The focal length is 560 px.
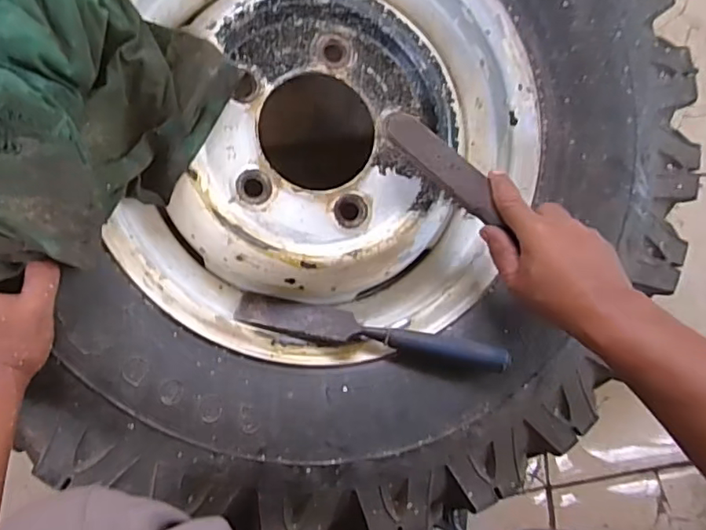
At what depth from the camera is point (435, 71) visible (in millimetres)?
565

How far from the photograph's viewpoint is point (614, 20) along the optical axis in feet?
1.84

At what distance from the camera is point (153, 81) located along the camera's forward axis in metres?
0.48

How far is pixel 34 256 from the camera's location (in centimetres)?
40.6

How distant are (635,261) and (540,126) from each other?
160 millimetres

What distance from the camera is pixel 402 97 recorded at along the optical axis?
1.871ft

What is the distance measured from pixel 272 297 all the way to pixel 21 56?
0.29m

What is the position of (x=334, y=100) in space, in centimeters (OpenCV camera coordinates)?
(-2.5, -19.9, 68.4)

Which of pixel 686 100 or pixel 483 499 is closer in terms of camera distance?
pixel 483 499

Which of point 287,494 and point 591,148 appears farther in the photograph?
point 591,148

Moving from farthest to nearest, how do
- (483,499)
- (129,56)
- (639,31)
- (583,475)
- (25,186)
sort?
(583,475) → (639,31) → (483,499) → (129,56) → (25,186)

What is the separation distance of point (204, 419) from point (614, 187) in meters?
0.43

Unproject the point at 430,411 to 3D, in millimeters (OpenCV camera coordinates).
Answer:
(68, 133, 501)

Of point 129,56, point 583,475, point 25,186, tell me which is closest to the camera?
point 25,186

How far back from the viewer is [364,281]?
0.56 m

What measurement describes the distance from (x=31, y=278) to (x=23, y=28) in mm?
178

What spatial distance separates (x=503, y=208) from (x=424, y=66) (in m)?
0.17

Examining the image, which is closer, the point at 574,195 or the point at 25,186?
the point at 25,186

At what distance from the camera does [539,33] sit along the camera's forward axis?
0.57 metres

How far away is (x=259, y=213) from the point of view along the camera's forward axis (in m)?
0.53

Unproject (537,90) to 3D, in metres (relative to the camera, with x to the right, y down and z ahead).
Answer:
(0.180, -0.171, 0.575)

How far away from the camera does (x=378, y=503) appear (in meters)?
0.49
